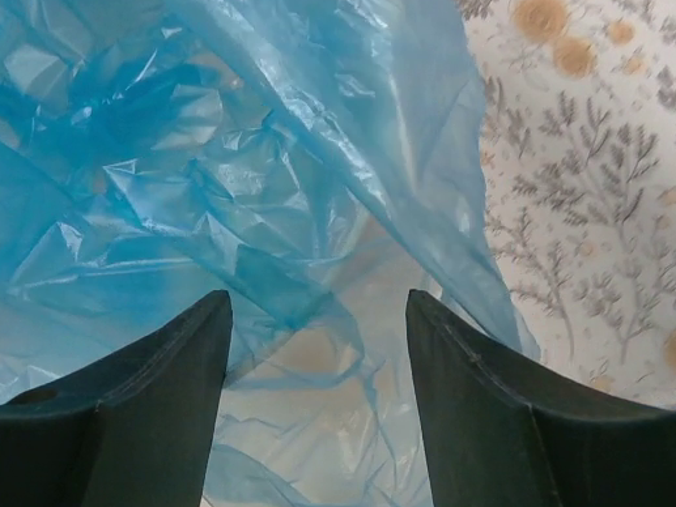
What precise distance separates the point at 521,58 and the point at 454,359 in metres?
0.35

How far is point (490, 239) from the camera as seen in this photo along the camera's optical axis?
0.37 m

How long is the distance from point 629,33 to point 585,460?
415 millimetres

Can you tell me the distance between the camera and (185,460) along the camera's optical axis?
0.334ft

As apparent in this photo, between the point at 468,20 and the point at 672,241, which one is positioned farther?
the point at 468,20

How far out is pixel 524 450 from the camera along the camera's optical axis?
0.07 meters

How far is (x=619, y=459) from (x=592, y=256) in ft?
1.14

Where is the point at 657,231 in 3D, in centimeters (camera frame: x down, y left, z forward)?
(-1.5, -22.0, 35.8)

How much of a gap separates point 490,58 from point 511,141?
6.7 cm

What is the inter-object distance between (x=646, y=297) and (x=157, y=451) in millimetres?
361

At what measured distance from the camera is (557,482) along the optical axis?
0.06 m

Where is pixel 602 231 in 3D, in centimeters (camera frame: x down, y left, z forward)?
(-1.5, -18.5, 36.2)

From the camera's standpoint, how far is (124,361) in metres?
0.09

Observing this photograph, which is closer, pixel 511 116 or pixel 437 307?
pixel 437 307

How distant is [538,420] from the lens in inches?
2.49

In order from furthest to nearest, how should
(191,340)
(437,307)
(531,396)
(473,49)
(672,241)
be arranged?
(473,49) → (672,241) → (437,307) → (191,340) → (531,396)

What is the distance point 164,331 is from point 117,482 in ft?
0.14

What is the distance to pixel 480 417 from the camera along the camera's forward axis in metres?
0.08

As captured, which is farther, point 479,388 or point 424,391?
point 424,391

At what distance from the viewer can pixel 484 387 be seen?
8.3 cm

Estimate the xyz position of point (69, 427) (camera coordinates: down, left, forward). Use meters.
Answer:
(0.020, 0.030, 0.057)

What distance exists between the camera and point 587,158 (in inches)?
14.50

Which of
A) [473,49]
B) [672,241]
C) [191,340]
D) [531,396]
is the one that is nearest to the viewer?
[531,396]
